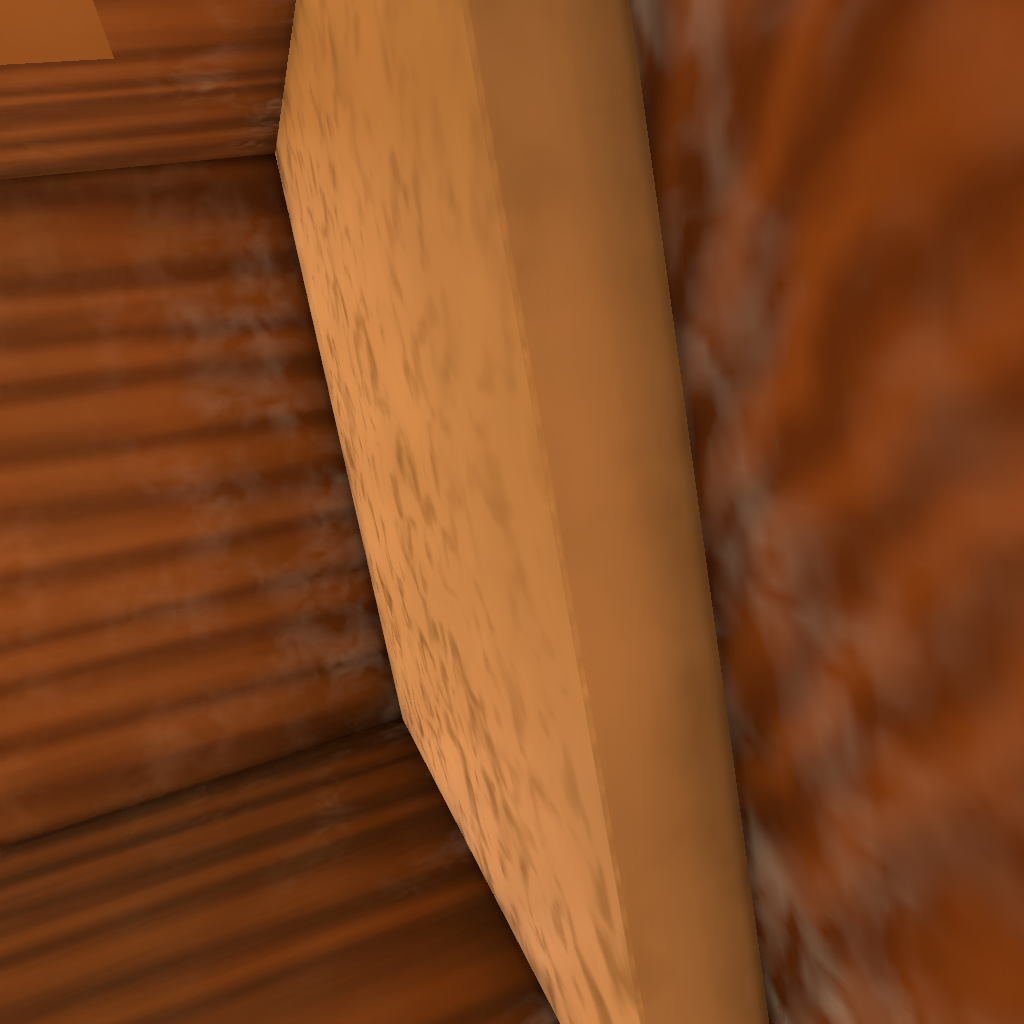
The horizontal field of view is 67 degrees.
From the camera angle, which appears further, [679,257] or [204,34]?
[204,34]

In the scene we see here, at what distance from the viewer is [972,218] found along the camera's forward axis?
0.140m

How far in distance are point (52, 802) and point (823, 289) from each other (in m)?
0.777

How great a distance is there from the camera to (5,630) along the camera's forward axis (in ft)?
2.193

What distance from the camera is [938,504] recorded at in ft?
0.529

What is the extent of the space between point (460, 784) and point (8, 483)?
0.460m

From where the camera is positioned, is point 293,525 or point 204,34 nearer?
point 204,34

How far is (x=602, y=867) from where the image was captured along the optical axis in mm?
271

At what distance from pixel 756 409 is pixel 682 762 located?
12.4cm

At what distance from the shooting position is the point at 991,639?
157mm

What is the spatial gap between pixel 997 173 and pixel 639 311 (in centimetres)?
11.1

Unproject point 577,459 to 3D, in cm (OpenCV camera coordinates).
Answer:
(2.0, -1.6, 23.5)

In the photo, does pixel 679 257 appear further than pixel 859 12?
Yes

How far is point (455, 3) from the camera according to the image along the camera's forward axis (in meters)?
0.212

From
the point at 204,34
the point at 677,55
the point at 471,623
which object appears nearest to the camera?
the point at 677,55

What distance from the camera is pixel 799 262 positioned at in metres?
0.183

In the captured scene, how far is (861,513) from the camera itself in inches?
7.20

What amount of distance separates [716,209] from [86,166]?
618 millimetres

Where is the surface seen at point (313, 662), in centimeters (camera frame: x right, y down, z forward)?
(-19.4, 14.7, 75.9)

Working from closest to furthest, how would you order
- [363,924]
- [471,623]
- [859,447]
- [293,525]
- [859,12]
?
1. [859,12]
2. [859,447]
3. [471,623]
4. [363,924]
5. [293,525]

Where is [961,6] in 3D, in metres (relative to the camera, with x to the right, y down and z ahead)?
(0.077, -0.086, 0.132)

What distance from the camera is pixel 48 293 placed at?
2.123 ft

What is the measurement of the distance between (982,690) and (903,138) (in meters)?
0.112
